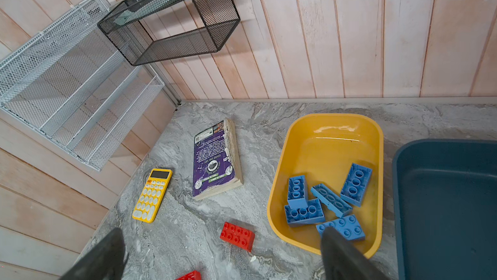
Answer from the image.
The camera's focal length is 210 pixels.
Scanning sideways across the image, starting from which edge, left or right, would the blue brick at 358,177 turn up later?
Left
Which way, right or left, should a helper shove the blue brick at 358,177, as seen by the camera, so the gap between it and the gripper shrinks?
Left
